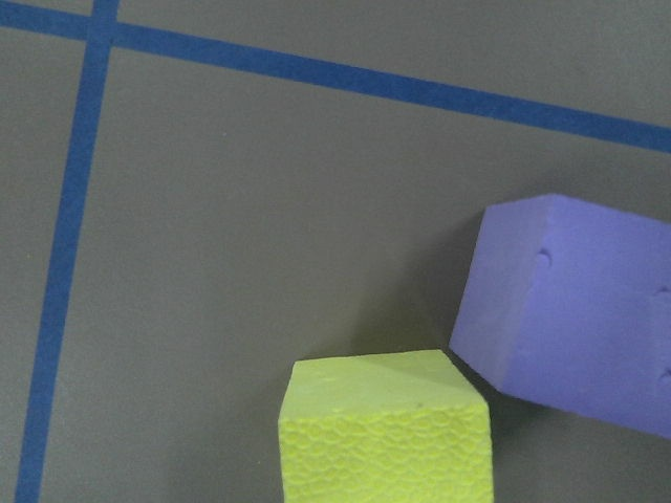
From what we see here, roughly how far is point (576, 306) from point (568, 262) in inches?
0.50

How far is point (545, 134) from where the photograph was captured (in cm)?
19.6

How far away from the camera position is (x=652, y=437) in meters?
0.204

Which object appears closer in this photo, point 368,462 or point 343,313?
point 368,462

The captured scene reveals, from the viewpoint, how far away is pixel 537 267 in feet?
0.452

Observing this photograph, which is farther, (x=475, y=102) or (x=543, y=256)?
(x=475, y=102)

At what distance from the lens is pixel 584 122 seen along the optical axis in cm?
19.6

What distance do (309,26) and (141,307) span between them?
13.2cm

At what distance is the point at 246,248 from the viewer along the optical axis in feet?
0.650

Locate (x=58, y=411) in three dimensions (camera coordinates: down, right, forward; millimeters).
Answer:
(66, -115, 202)

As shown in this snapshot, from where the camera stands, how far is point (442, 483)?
13.7cm

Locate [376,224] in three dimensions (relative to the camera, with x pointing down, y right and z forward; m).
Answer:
(-0.012, 0.017, 0.198)

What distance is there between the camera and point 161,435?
0.203 m

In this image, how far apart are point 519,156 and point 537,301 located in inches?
3.19

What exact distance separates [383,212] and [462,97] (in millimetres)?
56

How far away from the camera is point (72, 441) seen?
0.203 m

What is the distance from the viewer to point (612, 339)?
0.138 m

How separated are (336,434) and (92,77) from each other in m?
0.165

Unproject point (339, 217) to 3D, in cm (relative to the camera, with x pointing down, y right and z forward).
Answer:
(-1.5, 0.1, 19.8)

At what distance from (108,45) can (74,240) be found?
7.9 cm
